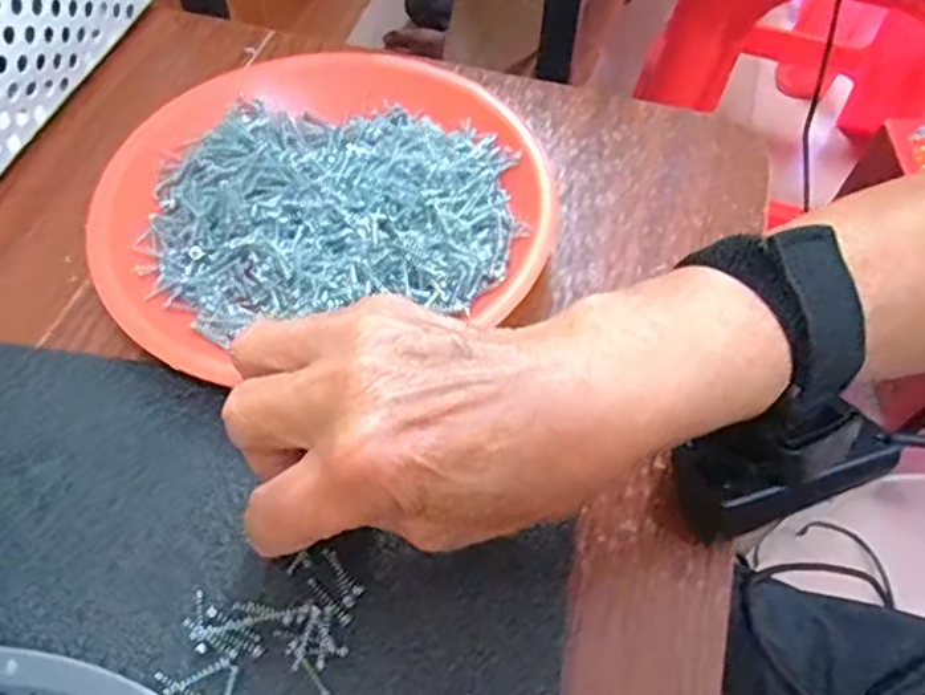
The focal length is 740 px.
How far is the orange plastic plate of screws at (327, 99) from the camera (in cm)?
33.8
